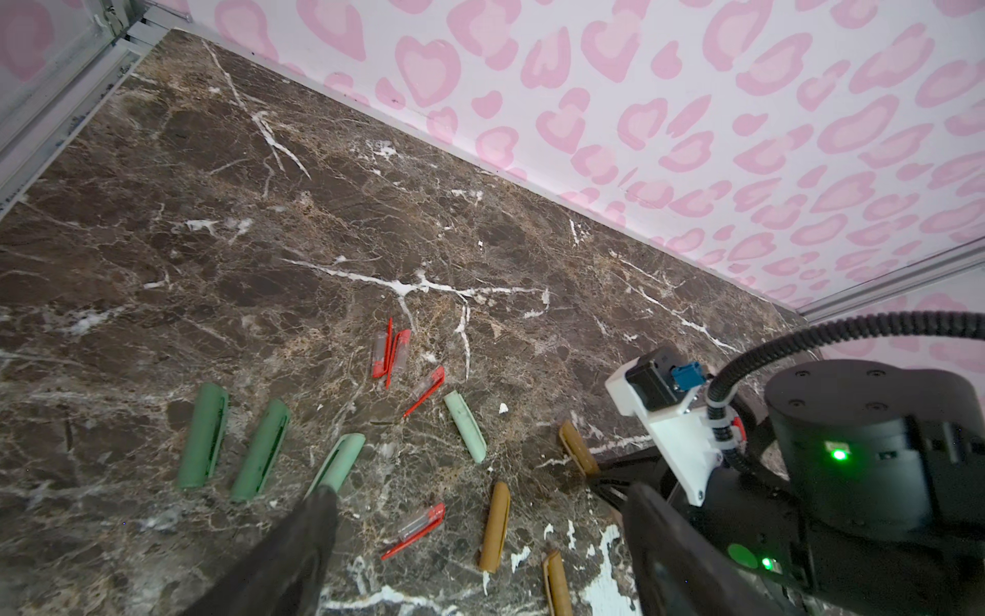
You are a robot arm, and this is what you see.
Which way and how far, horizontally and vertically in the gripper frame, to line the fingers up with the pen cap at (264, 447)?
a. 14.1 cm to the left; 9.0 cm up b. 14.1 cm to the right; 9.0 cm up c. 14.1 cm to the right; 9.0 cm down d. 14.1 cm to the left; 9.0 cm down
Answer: d
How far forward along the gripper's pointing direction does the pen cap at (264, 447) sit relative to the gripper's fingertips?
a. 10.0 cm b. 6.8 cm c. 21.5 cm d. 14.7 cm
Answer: a
